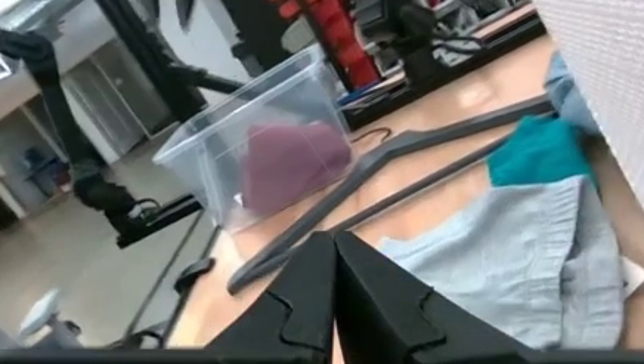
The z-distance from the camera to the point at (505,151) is 442 millimetres.
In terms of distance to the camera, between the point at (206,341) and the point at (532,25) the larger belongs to the point at (532,25).
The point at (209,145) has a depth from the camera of 611 millimetres.
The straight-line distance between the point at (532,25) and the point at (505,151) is 365 millimetres.
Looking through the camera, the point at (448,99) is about 695 millimetres away.
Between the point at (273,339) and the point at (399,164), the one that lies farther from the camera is the point at (399,164).
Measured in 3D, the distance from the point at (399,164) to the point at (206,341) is 302 millimetres.
